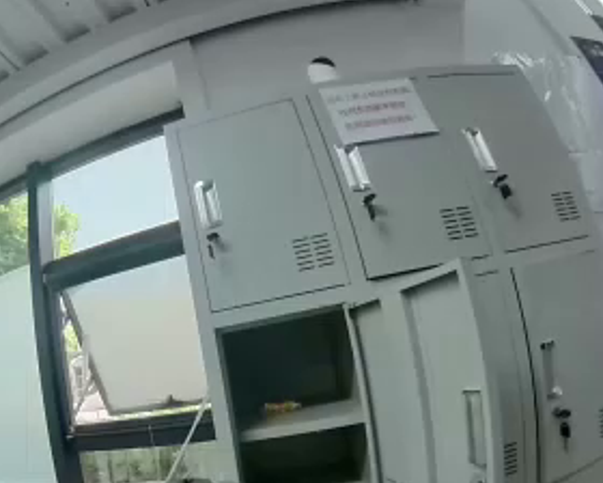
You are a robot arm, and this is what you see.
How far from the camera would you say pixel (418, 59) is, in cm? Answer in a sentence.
Pixel (418, 59) is at a depth of 144.8 cm.
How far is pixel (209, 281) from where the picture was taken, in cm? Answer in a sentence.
Measured from the camera, pixel (209, 281) is 59.8 cm away.
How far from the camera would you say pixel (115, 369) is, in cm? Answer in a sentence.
The camera sees pixel (115, 369) at a depth of 127.5 cm.
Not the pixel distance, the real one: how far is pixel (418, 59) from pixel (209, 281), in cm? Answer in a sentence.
Going straight from pixel (418, 59) to pixel (209, 281) covers 140.4 cm.
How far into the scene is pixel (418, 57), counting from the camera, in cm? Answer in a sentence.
The distance between the lens and pixel (418, 57) is 145.2 cm.
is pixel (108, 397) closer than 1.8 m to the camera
Yes.
